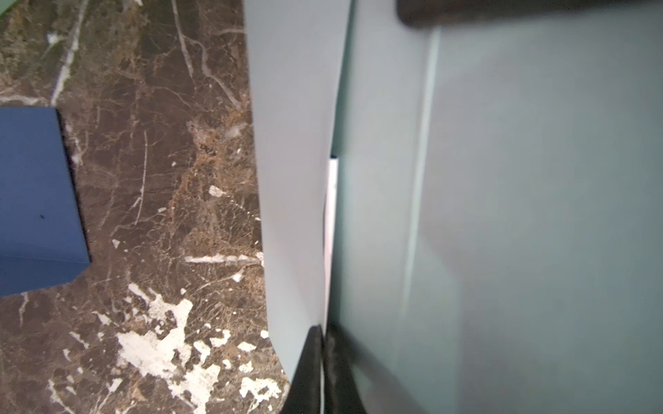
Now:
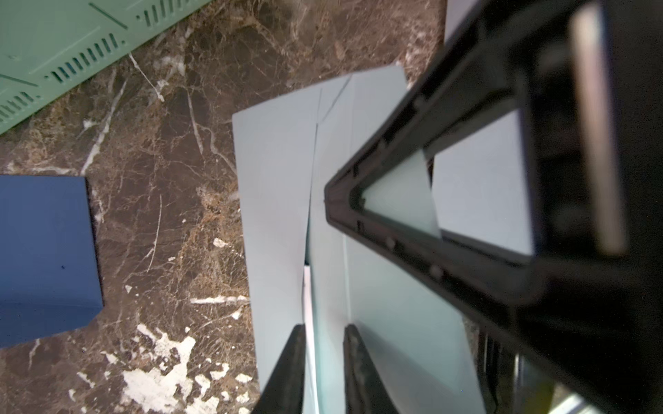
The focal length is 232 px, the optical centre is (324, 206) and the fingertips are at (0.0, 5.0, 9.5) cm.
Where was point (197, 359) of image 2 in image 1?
[195, 324]
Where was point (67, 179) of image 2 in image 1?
[36, 110]
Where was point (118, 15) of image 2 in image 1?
out of view
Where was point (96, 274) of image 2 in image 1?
[79, 226]
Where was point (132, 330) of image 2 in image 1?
[123, 290]
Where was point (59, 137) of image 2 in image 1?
[22, 56]
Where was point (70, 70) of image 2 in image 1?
out of view
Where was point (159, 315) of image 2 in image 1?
[152, 275]
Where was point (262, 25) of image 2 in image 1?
out of view
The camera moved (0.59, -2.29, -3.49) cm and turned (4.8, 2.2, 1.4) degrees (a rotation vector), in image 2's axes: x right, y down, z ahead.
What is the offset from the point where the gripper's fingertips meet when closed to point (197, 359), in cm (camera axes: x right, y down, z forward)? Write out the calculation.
Match in image 1: (195, 324)
Lens distortion: small
Corrected for the turn = (195, 324) rotated by (-4.8, -2.2, -1.4) degrees = (180, 356)
Shift in x = 180 - 197 = -17 px
Pixels from centre = 180 - 324 = -144 px
Depth = (focal length × move right - pixels from centre × move ahead) / shift = (232 × 0.59 - (-144) × (-3.49)) / (-17) = (136.88 - 502.56) / (-17) = -365.68 / (-17) = 21.5 cm
Right of the camera ≈ -11.7 cm
Down from the camera ≈ 13.3 cm
Offset = (right, down, depth) - fingertips = (-11.7, 13.3, 21.5) - (0.0, 5.0, 9.5) = (-11.7, 8.3, 12.0) cm
If I closed now, would that point be between the fingertips? no
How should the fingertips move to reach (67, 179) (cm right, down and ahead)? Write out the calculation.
Match in image 1: (36, 110)
Lens distortion: small
Corrected for the turn = (36, 110) rotated by (-4.8, -2.2, -1.4) degrees = (19, 135)
Shift in x = 19 - 67 = -48 px
Pixels from centre = 19 - 324 = -305 px
Depth = (focal length × move right - pixels from centre × move ahead) / shift = (232 × 0.59 - (-305) × (-3.49)) / (-48) = (136.88 - 1064.45) / (-48) = -927.57 / (-48) = 19.3 cm
Right of the camera = (x - centre x) × depth / focal length = (67 - 324) × 19.3 / 232 = -21.4 cm
Down from the camera = (y - centre y) × depth / focal length = (179 - 206) × 19.3 / 232 = -2.2 cm
Offset = (right, down, depth) - fingertips = (-21.4, -2.2, 19.3) - (0.0, 5.0, 9.5) = (-21.4, -7.2, 9.8) cm
If I closed now, would that point be between the fingertips? no
